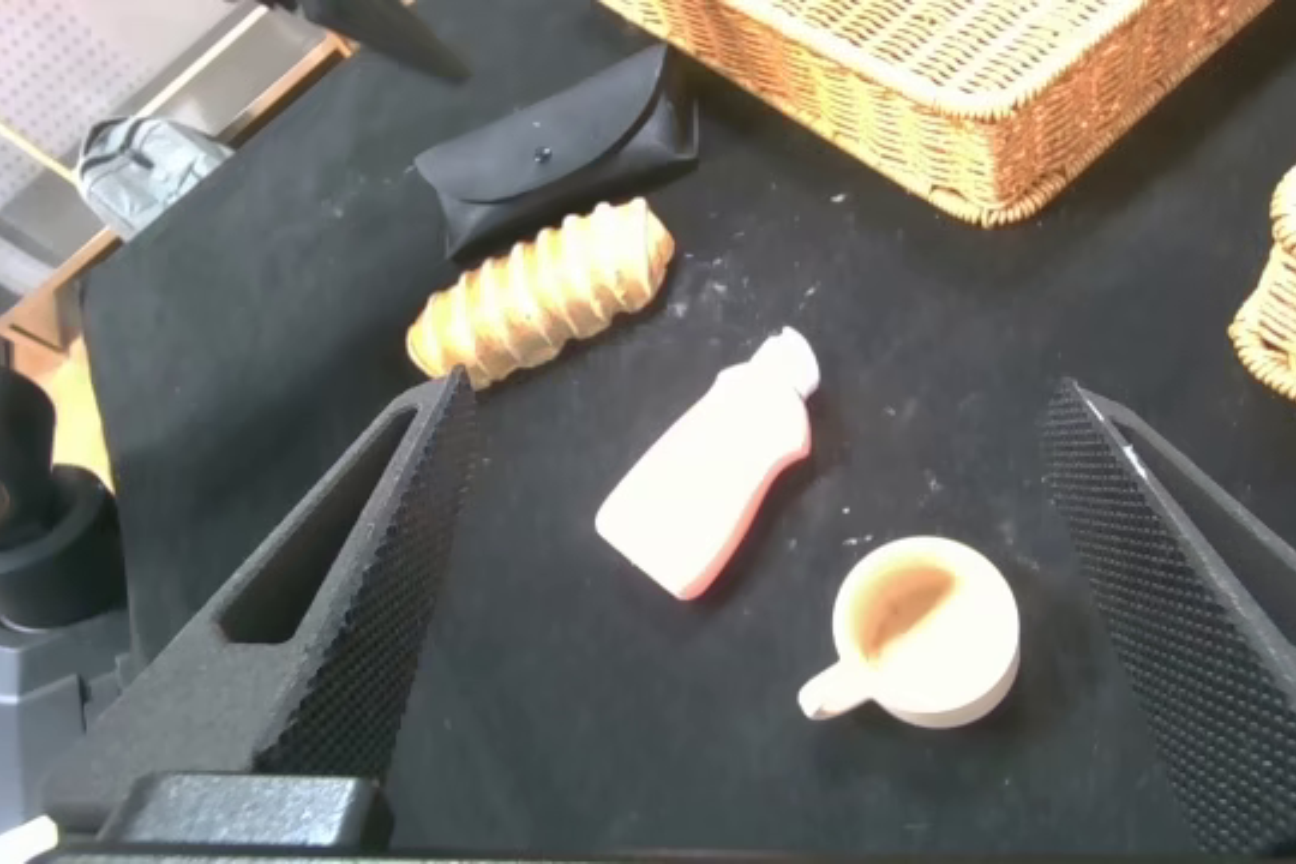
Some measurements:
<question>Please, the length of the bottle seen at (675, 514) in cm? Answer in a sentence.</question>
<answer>Tip to tip, the bottle seen at (675, 514) measures about 11.2cm.</answer>
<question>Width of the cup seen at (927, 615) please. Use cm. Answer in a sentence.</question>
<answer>To grasp the cup seen at (927, 615), the gripper must open about 5.6cm.</answer>
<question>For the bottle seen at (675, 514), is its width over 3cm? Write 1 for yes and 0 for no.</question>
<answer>1</answer>
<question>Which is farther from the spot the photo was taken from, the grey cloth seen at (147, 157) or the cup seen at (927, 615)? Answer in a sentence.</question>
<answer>Ranking the grey cloth seen at (147, 157) and the cup seen at (927, 615) by depth, the farther comes out as the grey cloth.</answer>
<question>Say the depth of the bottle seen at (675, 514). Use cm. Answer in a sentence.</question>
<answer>The depth of the bottle seen at (675, 514) is 30.3cm.</answer>
